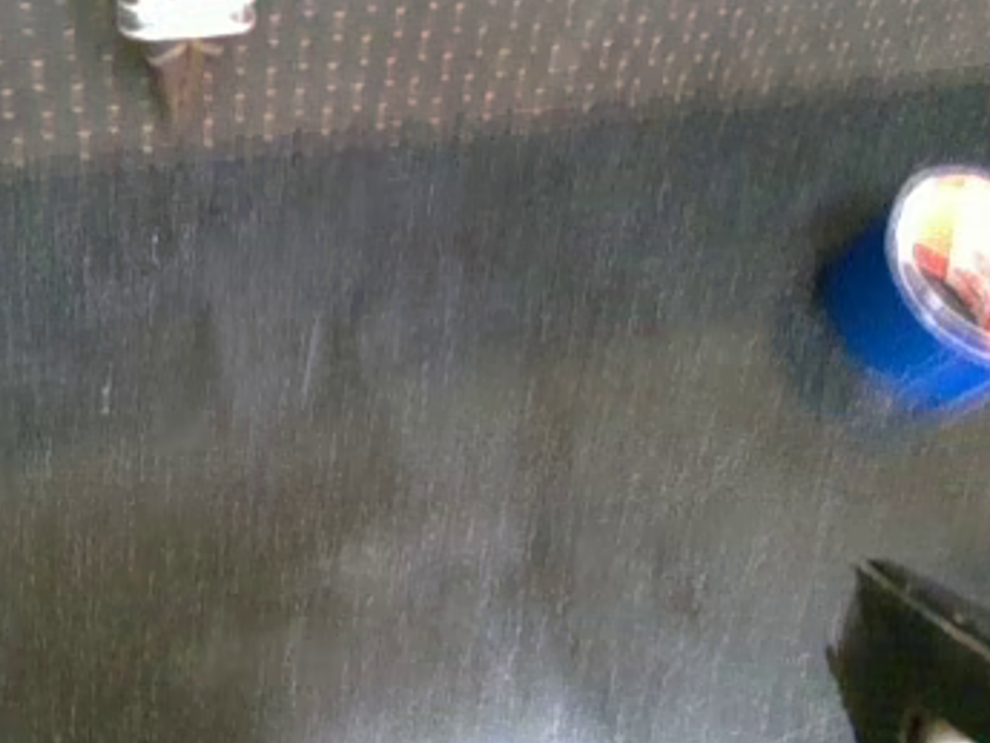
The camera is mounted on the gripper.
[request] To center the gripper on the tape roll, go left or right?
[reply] Right
